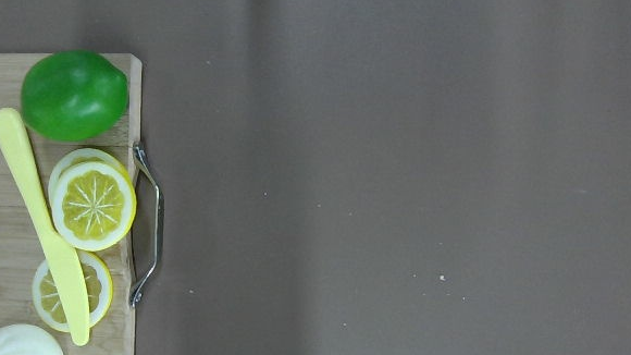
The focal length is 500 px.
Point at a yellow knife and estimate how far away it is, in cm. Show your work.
Pixel: (8, 125)
Edges: (4, 109), (88, 334)
Apparent span = √((88 - 4)² + (334 - 109)²) = 240 px
Physical span ≈ 16.8 cm
Depth = focal length · physical span / apparent span = 500 · 16.8 / 240 = 35.0 cm
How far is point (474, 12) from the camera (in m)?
0.339
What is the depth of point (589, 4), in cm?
33.2
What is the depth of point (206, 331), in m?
0.364
